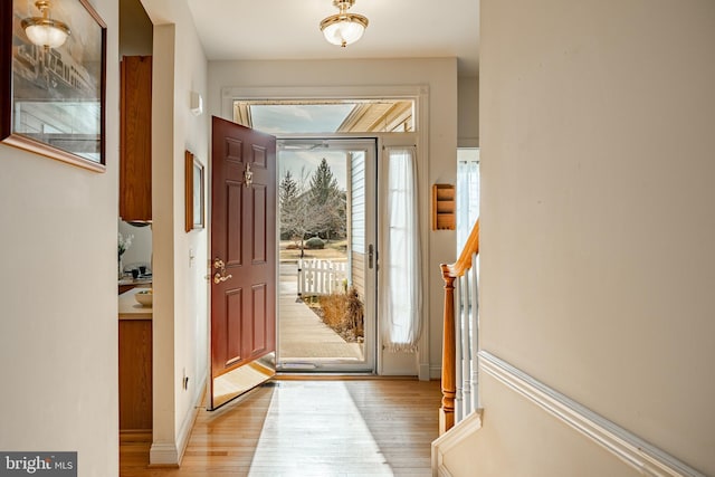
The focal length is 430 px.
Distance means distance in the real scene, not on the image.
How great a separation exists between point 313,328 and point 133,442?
174cm

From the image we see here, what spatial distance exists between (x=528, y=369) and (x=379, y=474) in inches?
51.6

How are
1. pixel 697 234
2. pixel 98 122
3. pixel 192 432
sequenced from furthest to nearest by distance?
pixel 192 432 > pixel 98 122 > pixel 697 234

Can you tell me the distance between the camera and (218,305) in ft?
10.2

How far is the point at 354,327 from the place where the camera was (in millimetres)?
3980

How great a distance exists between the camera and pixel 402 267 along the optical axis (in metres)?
3.76

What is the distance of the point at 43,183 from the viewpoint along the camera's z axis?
108cm

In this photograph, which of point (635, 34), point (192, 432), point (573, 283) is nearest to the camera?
point (635, 34)

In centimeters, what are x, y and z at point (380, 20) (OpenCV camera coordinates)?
(16, -155, 304)

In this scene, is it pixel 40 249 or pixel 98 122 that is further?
pixel 98 122

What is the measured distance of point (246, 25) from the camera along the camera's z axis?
3.08 metres

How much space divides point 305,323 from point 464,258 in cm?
232

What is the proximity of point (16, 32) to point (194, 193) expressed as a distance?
202 centimetres

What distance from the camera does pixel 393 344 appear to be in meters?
3.77

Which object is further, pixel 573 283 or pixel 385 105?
pixel 385 105

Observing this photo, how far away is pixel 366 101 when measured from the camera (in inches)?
150

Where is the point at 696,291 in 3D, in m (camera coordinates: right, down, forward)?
(0.62, 0.10, 0.79)

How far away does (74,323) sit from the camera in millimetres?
1255

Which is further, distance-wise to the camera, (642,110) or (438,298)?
(438,298)

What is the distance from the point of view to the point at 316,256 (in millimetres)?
3979

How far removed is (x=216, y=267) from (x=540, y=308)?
7.72 feet

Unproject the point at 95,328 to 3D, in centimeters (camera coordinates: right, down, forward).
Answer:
(-86, 30, 140)

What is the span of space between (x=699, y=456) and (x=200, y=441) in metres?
2.59
